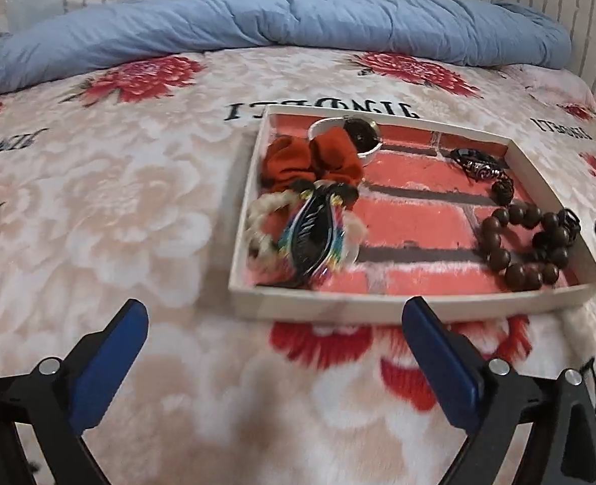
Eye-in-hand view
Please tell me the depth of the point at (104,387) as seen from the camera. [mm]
Approximately 71 millimetres
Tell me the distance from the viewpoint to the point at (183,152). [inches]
Approximately 12 inches
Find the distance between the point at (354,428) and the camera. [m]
Approximately 0.15 metres
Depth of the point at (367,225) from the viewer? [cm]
Approximately 25 centimetres
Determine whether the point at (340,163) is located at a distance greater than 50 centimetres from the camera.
No
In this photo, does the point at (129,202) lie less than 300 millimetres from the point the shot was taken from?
Yes
